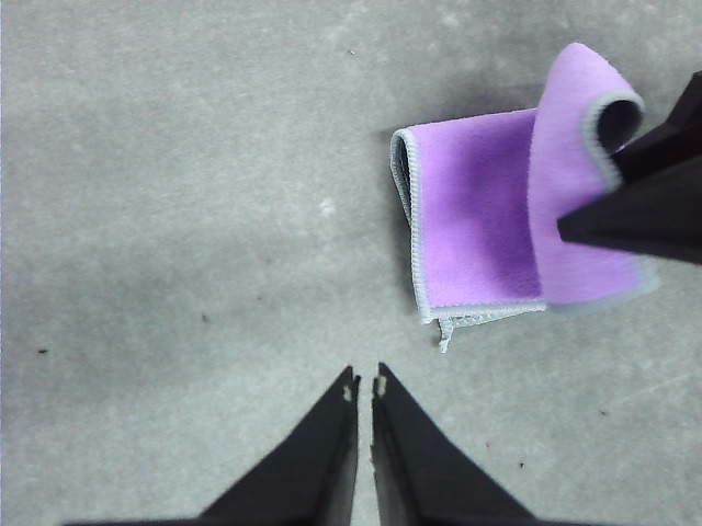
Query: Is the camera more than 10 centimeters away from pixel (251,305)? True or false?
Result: true
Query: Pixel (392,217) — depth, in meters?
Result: about 0.28 meters
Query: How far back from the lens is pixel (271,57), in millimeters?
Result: about 286 millimeters
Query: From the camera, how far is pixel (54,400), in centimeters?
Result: about 23 centimeters
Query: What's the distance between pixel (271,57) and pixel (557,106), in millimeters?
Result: about 170 millimeters
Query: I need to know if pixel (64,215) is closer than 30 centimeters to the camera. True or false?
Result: true
